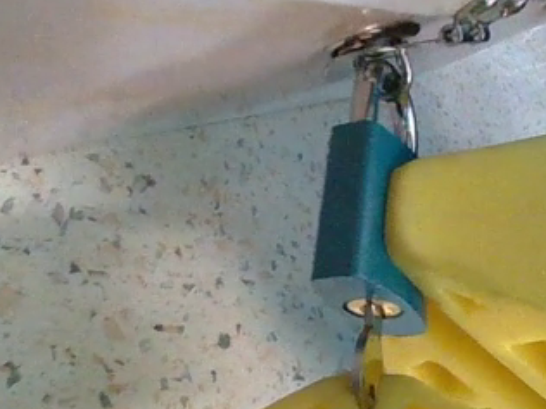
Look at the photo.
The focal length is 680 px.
lens-to-spot at (x=361, y=294) distance: 9 centimetres
estimated depth of the spot at (x=342, y=404): 8 centimetres
the spot at (x=40, y=266) camera depth: 12 centimetres
depth of the spot at (x=420, y=123): 25 centimetres
